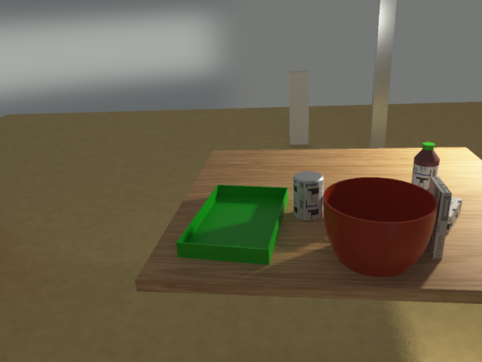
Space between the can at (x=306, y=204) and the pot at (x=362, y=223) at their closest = 8 cm
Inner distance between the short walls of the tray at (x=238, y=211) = 32 cm
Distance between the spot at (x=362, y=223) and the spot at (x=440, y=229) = 20 cm
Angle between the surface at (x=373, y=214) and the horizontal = 74 deg
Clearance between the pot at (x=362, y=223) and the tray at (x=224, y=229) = 11 cm
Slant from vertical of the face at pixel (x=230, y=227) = 90 deg
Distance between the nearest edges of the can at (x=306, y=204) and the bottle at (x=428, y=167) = 30 cm
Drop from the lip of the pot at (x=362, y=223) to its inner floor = 13 cm
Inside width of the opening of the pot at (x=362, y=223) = 21 cm
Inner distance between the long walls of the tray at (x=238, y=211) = 20 cm
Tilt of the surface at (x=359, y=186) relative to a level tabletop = 88 deg
